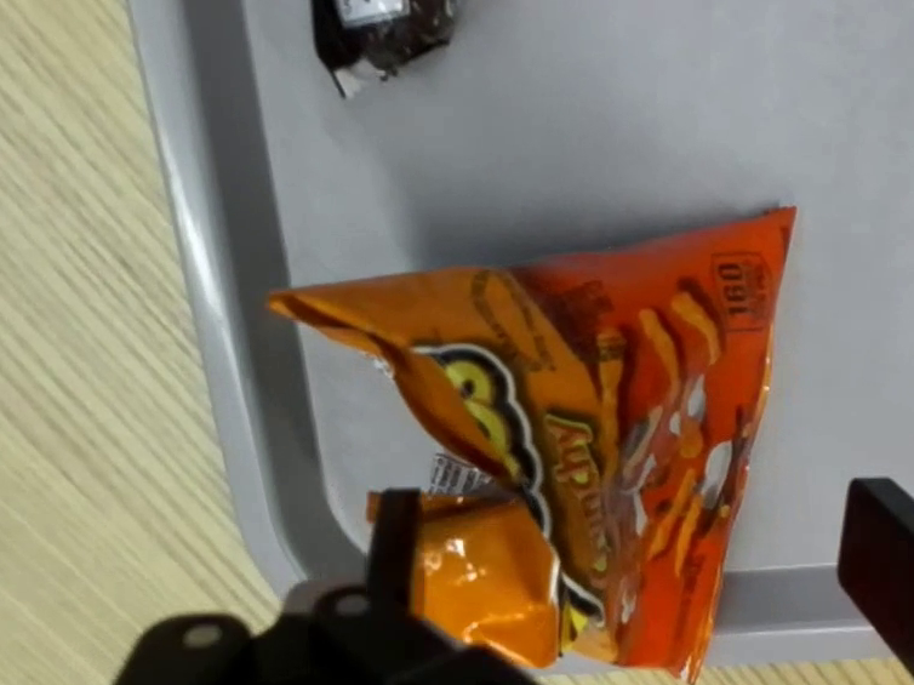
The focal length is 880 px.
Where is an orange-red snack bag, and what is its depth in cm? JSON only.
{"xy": [578, 361], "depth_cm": 16.2}
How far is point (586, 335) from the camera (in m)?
0.165
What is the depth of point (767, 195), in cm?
20.7
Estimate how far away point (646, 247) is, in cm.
18.7
